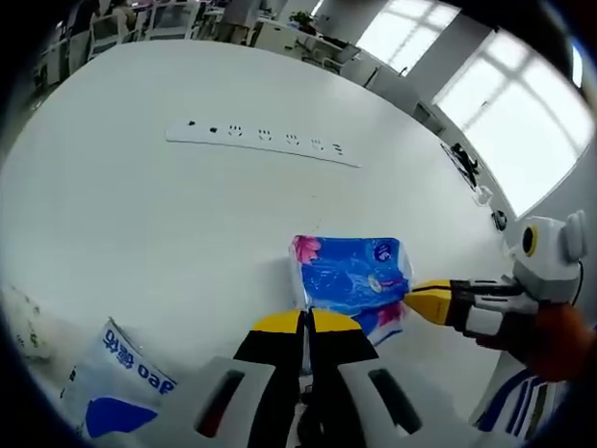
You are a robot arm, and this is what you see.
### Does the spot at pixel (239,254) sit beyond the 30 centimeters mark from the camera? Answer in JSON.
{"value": false}

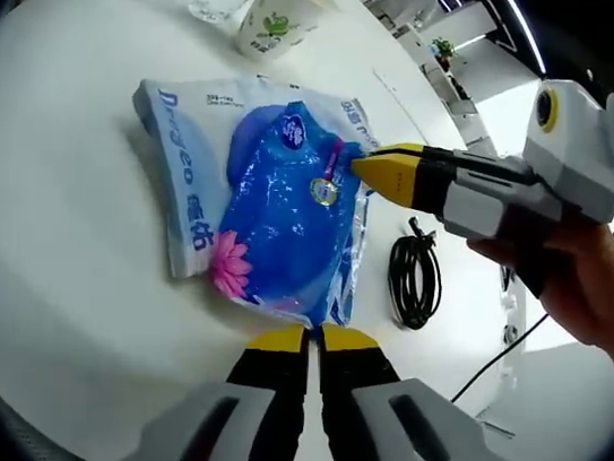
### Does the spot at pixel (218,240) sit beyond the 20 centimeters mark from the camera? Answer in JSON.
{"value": false}

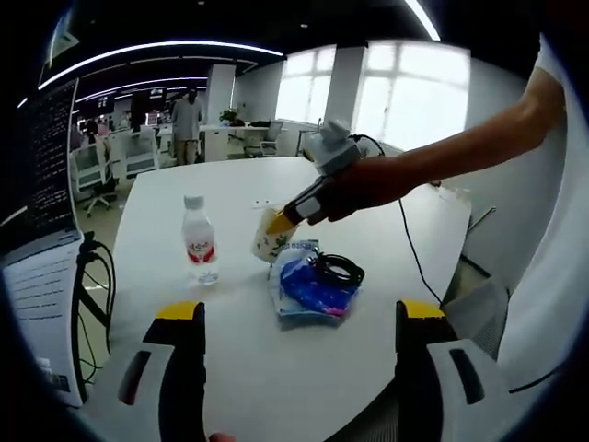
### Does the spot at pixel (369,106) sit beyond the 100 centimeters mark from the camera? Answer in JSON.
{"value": true}

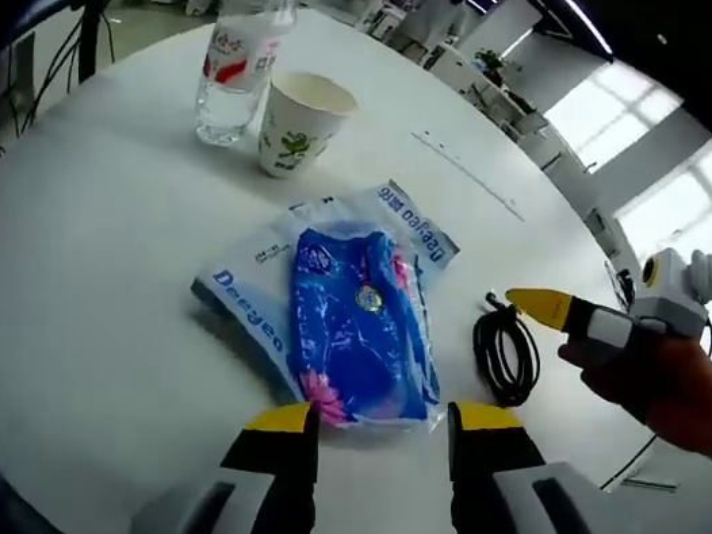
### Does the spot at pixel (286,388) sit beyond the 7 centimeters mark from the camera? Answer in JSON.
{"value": true}

